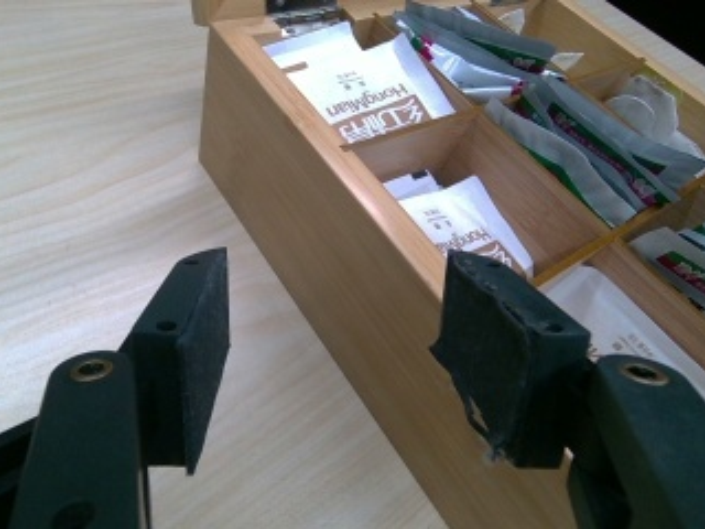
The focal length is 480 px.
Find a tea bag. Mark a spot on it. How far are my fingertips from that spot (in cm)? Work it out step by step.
Where the fingertips would meet: at (338, 296), depth ~ 11.4 cm
Tea bag: at (560, 159), depth ~ 18.4 cm
Ahead = object depth - fingertip depth = 18.4 - 11.4 = 7.0 cm
Right of the fingertips ~ 9.2 cm
Down from the fingertips ~ -4.8 cm
Straight-line distance = sqrt(ahead**2 + right**2 + down**2) = sqrt(7.0**2 + 9.2**2 + (-4.8)**2) = 12.5 cm
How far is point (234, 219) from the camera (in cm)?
22.9
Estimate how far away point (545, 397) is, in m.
0.063
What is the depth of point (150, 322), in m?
0.080
